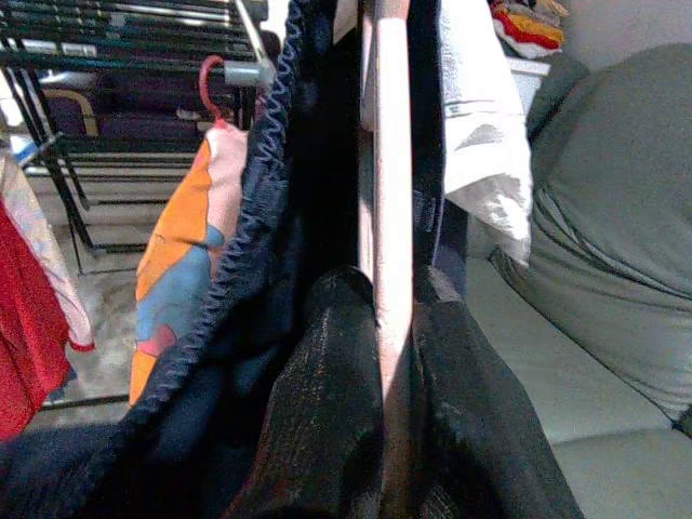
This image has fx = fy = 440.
> Depth check: is the point at (x=78, y=331) in front of the point at (x=398, y=337) from the camera's point of view?
(a) No
(b) Yes
a
> Figure out whether the point at (x=79, y=334) or the point at (x=580, y=294) is nearer the camera.
(a) the point at (x=580, y=294)
(b) the point at (x=79, y=334)
b
> What's the range from the camera to the point at (x=543, y=325)?
(a) 161 cm
(b) 43 cm
(c) 83 cm
(d) 22 cm
c
> Say the depth of the point at (x=361, y=208).
(a) 2 cm
(b) 10 cm
(c) 20 cm
(d) 5 cm
b
> Find the depth of the point at (x=623, y=195).
(a) 172 cm
(b) 79 cm
(c) 117 cm
b
> From the point at (x=543, y=325), how far is the point at (x=78, y=331)?
(a) 82 cm
(b) 43 cm
a
> The point at (x=580, y=294) is how far from the point at (x=623, y=195)?
(a) 20 cm
(b) 14 cm
(c) 28 cm
(d) 10 cm
a
